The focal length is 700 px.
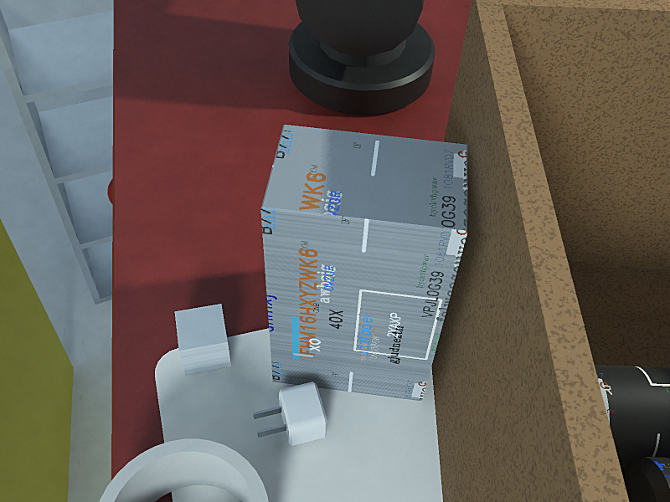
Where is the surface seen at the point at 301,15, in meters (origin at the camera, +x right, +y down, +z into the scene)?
(-0.028, -0.201, 0.597)

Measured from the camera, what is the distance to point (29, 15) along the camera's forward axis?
7.436 feet

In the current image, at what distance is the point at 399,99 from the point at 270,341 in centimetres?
31.0

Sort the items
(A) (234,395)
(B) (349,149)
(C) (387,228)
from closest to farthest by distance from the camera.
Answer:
(C) (387,228), (B) (349,149), (A) (234,395)

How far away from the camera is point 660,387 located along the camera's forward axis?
405mm

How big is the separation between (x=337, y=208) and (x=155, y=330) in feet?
0.71

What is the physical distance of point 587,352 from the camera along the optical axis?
0.765 ft

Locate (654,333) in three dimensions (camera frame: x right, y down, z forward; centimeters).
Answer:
(22.9, 5.9, 50.2)

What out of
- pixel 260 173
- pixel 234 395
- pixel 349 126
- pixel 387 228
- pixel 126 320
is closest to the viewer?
pixel 387 228

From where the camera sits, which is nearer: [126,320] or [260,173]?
[126,320]

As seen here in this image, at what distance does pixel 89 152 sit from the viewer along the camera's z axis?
1.30 metres

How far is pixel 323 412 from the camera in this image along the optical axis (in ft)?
1.41

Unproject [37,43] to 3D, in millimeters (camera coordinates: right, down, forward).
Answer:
(-516, -360, 1211)

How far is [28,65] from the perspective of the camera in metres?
1.17

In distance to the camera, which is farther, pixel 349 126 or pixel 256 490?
pixel 349 126

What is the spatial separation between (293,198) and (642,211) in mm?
279

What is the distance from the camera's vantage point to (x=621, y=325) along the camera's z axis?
1.658 feet

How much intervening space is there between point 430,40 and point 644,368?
388mm

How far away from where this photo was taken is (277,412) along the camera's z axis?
0.44m

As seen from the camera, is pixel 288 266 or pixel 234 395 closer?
pixel 288 266

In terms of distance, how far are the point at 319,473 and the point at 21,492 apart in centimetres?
77.8

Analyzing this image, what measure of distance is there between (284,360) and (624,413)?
0.20 metres

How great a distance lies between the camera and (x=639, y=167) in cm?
46.1
